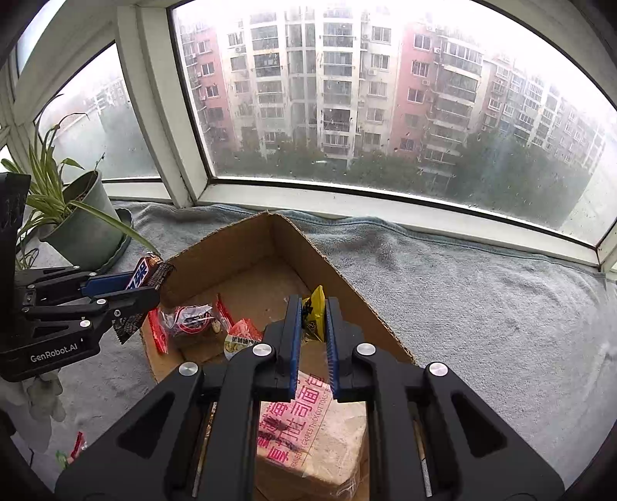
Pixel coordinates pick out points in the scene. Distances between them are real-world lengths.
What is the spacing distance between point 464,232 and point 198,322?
34.0 cm

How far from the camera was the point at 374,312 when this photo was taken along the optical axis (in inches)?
6.59

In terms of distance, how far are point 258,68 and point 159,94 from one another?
0.410 feet

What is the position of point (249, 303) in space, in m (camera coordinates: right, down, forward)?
(-0.063, 0.063, 0.239)

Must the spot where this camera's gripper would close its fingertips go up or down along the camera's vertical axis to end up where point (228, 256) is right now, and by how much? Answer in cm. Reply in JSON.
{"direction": "up", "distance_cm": 2.3}

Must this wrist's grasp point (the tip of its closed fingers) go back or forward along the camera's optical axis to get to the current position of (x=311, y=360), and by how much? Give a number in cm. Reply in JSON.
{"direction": "forward", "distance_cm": 7.2}

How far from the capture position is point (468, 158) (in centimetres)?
23.8

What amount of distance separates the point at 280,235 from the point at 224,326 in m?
0.110

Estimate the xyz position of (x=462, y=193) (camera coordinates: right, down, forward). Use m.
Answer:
(0.214, -0.070, 0.278)

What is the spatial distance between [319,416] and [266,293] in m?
0.143

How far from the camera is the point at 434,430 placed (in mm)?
44

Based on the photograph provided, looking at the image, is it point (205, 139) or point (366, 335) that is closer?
point (366, 335)

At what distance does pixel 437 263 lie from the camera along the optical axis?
267 millimetres

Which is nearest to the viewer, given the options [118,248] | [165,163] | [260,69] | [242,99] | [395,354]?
[395,354]

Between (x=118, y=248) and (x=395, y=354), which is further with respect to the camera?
(x=118, y=248)

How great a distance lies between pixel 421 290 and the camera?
0.245 metres

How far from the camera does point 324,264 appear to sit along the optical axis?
202mm

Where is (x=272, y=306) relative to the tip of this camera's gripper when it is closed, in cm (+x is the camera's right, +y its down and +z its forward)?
(-3.9, 2.8, 10.7)

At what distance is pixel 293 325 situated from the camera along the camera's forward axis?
8.9 centimetres

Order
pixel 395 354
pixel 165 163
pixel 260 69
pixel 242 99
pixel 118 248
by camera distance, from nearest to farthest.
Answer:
pixel 395 354
pixel 260 69
pixel 242 99
pixel 165 163
pixel 118 248

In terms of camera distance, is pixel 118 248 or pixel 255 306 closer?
pixel 255 306

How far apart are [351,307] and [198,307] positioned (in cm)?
14.1

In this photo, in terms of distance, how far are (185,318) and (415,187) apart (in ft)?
1.030

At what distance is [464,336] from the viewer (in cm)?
20.5

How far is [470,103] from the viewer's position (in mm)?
185

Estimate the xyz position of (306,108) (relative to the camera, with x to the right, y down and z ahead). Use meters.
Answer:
(-0.004, -0.157, 0.246)

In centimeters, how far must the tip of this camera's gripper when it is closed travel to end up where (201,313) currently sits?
12.8
